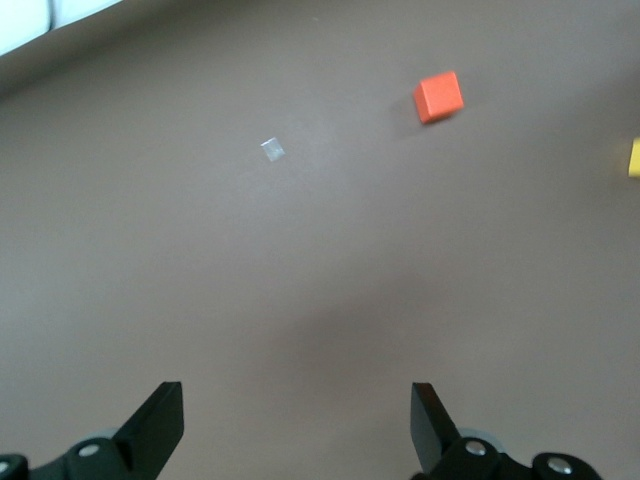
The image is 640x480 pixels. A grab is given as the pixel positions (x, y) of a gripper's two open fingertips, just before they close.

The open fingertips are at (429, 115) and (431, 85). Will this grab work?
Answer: No

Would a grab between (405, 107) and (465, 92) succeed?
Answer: Yes

